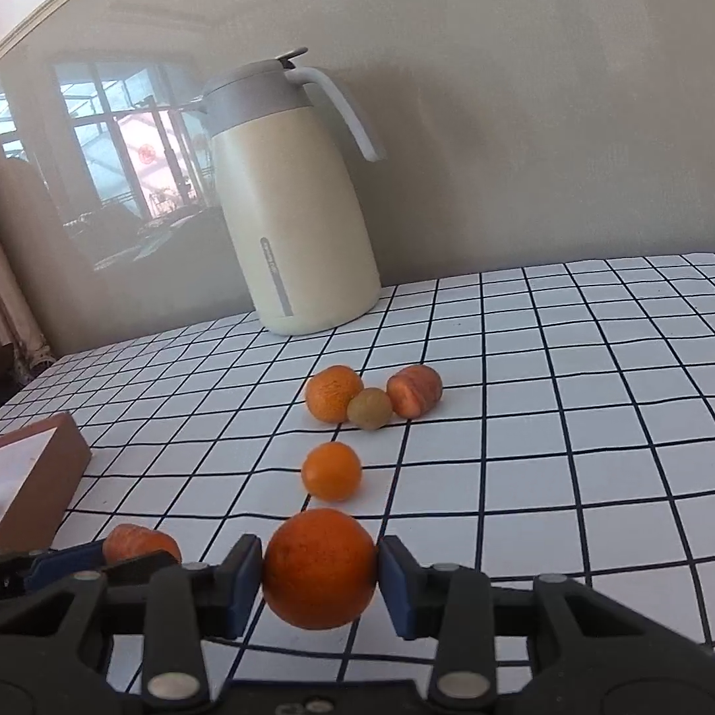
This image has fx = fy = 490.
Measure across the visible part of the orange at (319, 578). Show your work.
Real span ≈ 3.5 cm
Edge pixels: (319, 508), (319, 630)
Span in pixels = 630 - 508 = 122 px
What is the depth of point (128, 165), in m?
0.553
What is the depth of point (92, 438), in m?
0.419
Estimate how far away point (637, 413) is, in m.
0.237
